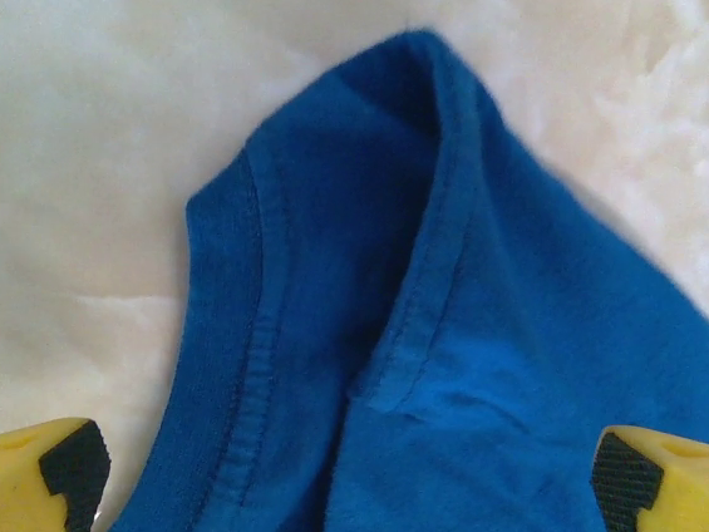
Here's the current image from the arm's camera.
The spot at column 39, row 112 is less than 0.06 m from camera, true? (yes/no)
no
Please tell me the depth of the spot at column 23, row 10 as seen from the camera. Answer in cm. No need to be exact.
It's about 10 cm away.
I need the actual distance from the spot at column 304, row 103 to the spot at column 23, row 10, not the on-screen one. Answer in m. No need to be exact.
Around 0.06 m.
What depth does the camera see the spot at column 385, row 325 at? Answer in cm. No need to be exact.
Roughly 13 cm from the viewpoint.
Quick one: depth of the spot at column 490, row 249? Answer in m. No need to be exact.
It's roughly 0.13 m from the lens.
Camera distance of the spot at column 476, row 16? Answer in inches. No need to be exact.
It's 5 in away.
